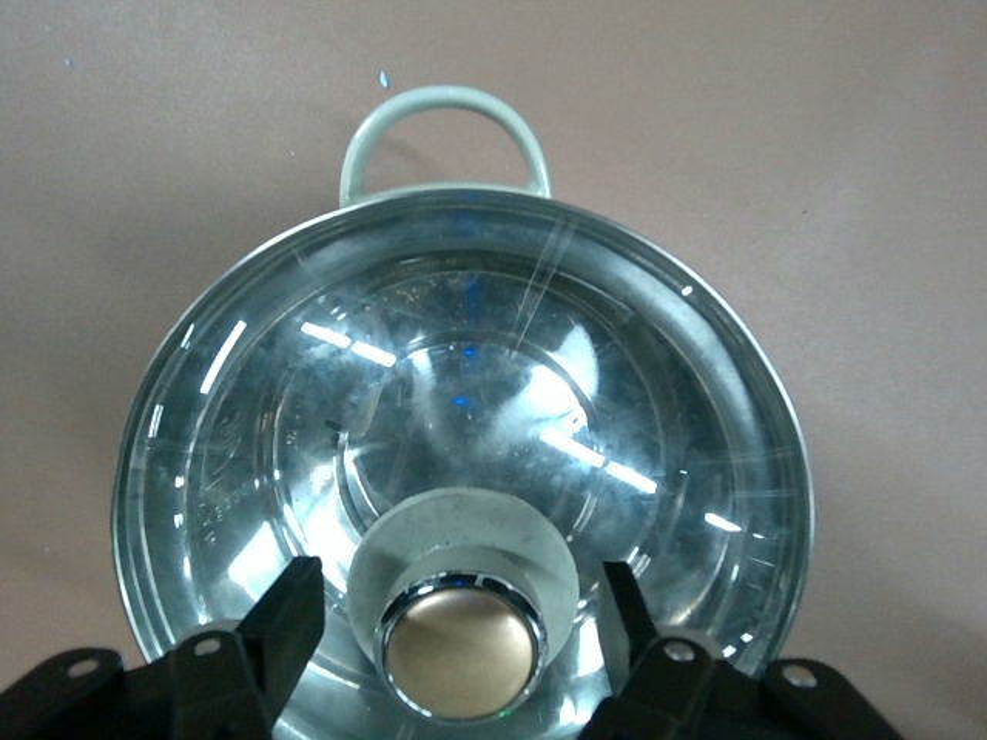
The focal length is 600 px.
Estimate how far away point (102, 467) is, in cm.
33.5
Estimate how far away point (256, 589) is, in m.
0.197
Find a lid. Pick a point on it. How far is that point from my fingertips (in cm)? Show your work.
Where the fingertips would meet: pixel (460, 602), depth ≈ 16.4 cm
Lid: pixel (451, 338), depth ≈ 21.2 cm
Ahead = object depth - fingertip depth = 21.2 - 16.4 = 4.8 cm
Right of the fingertips ≈ -0.6 cm
Down from the fingertips ≈ -7.6 cm
Distance = sqrt(ahead^2 + right^2 + down^2) = sqrt(4.8^2 + (-0.6)^2 + (-7.6)^2) = 9.0 cm
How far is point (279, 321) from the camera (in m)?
0.184
